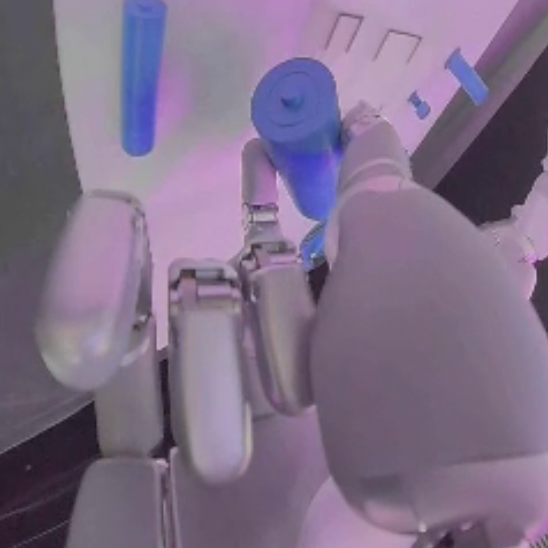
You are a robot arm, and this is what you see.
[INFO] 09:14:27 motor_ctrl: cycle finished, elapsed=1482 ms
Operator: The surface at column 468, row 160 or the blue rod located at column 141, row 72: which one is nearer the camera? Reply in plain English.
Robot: That would be the blue rod located at column 141, row 72.
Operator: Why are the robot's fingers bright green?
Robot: The robot's fingers aren't green; they look grey with a pinkish tint.
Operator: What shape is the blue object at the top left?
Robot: A long, thin rod
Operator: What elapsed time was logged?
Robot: 1482 ms
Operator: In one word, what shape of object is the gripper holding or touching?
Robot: Cylinder
